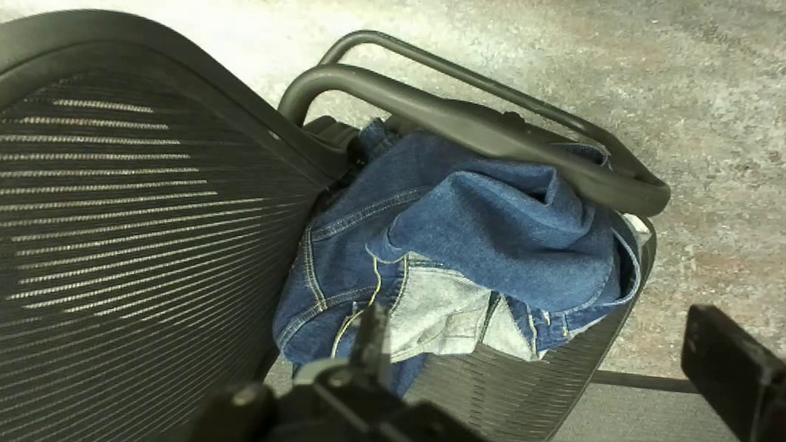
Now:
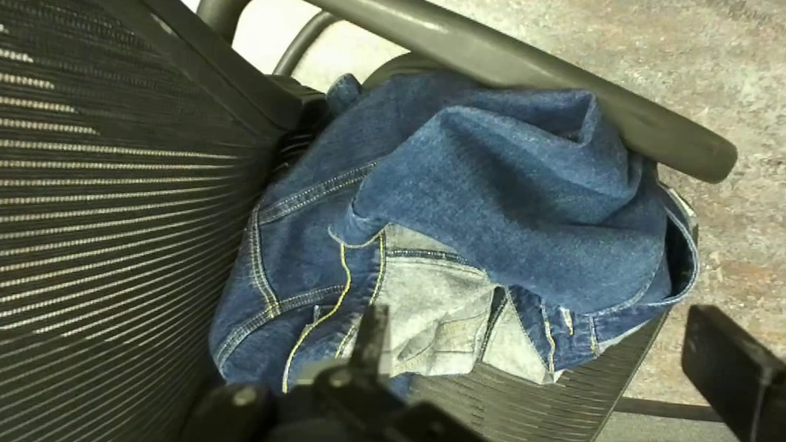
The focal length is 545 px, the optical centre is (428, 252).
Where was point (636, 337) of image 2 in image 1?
[605, 324]
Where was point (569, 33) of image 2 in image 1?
[561, 54]
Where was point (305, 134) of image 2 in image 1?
[347, 172]
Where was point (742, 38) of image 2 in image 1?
[714, 58]
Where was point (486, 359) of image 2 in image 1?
[485, 341]
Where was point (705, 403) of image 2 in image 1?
[683, 377]
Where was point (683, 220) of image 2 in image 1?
[631, 241]
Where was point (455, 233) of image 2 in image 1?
[461, 262]
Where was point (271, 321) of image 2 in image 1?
[320, 314]
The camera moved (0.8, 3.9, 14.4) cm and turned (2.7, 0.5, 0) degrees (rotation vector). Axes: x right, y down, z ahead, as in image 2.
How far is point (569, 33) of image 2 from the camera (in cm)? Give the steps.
In image 1: (561, 54)
Lens distortion: small
Without the rotation = (561, 54) rotated by (-2.7, -0.5, 0) degrees = (554, 83)
Parallax in y = 83 − 33 = 50 px
Pixels from centre = 83 − 252 = -169 px
Depth = (focal length × move down − pixels from centre × move ahead) / parallax = (545 × 3.9 − (-169) × 14.4) / 50 = (2125.5 − (-2433.6)) / 50 = 4559.1 / 50 = 91.2 cm
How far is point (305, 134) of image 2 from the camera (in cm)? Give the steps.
In image 1: (347, 172)
Lens distortion: small
Without the rotation = (347, 172) rotated by (-2.7, -0.5, 0) degrees = (343, 198)
Parallax in y = 198 − 134 = 64 px
Pixels from centre = 198 − 252 = -54 px
Depth = (focal length × move down − pixels from centre × move ahead) / parallax = (545 × 3.9 − (-54) × 14.4) / 64 = (2125.5 − (-777.6)) / 64 = 2903.1 / 64 = 45.4 cm
